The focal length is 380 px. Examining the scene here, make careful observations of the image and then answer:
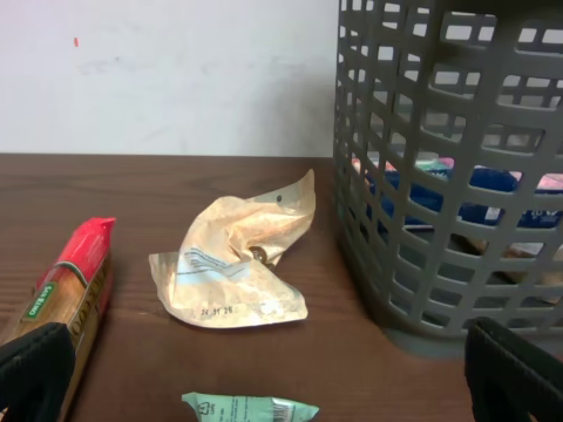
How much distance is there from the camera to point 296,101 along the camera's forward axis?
59.0 centimetres

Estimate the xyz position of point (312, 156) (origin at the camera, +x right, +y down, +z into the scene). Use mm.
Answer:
(50, -91, 641)

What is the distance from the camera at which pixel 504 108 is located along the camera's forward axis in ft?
0.590

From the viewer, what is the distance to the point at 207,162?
60.0cm

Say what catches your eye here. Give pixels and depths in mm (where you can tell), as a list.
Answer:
- green bar (250, 408)
- long red-tipped snack stick (74, 292): 249 mm
- crumpled beige packet (232, 263): 318 mm

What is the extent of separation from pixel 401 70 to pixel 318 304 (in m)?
0.209

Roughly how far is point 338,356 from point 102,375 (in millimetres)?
177

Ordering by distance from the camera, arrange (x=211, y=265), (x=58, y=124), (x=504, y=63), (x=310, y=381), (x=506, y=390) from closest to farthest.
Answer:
(x=506, y=390) < (x=504, y=63) < (x=310, y=381) < (x=211, y=265) < (x=58, y=124)

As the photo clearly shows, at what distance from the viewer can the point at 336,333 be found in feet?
1.053

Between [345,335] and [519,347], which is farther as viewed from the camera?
[345,335]

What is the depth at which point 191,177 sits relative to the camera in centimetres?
55.1

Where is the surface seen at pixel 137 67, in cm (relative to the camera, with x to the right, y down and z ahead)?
(-21.0, -21.0, 54.0)

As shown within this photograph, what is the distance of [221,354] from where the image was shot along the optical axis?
0.292 meters

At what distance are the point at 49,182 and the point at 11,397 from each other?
1.714 feet

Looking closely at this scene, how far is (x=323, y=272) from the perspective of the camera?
38.8 cm

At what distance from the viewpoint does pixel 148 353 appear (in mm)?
286

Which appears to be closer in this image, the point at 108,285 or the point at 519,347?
the point at 519,347

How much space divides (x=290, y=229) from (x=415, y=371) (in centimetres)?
16.0
